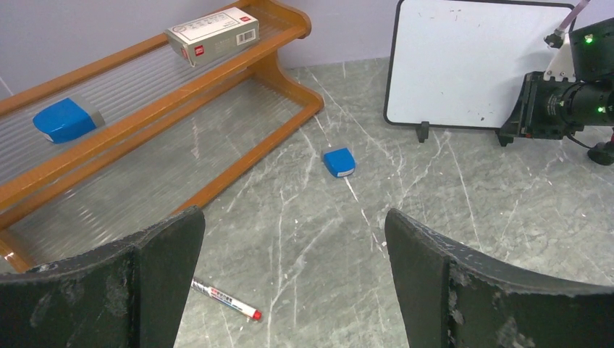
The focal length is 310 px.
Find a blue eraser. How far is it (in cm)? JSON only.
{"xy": [337, 157], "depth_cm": 51.2}
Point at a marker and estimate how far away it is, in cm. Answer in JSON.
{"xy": [250, 312], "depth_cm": 36.4}
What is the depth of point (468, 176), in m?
0.526
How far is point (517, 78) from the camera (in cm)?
53.7
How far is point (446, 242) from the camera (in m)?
0.100
